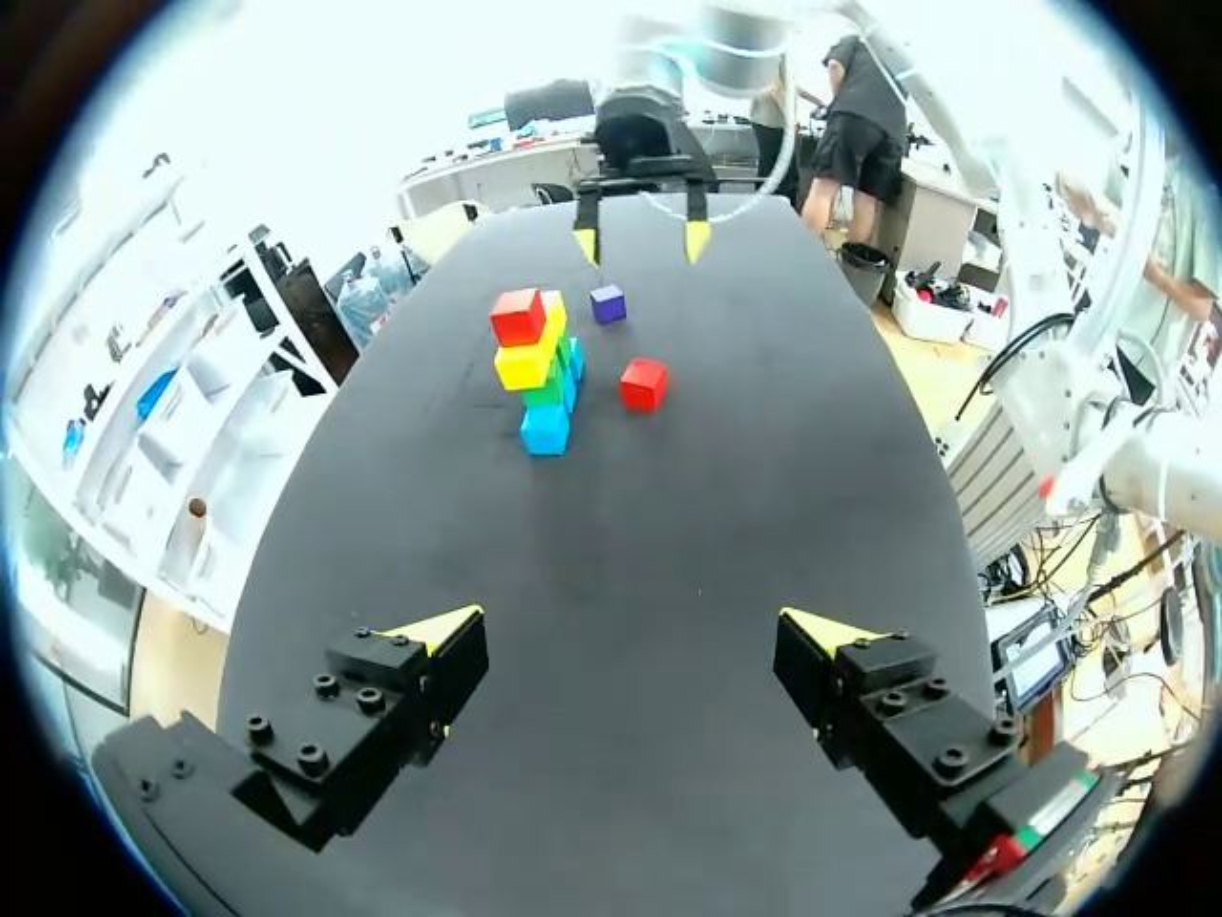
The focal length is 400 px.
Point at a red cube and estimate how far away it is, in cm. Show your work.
Position in the image: (646, 377)
Endpoints: (640, 408), (647, 359)
Apparent span = √((647 - 640)² + (408 - 359)²) = 49 px
True span ≈ 4.3 cm
Distance = focal length × true span / apparent span = 400 × 4.3 / 49 = 35.1 cm
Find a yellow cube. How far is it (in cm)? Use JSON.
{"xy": [520, 363], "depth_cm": 26.9}
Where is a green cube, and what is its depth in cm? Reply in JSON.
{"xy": [545, 396], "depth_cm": 30.8}
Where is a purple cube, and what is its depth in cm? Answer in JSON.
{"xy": [608, 306], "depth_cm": 41.3}
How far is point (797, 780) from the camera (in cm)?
16.9
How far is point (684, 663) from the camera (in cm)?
22.4
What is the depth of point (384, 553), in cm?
28.8
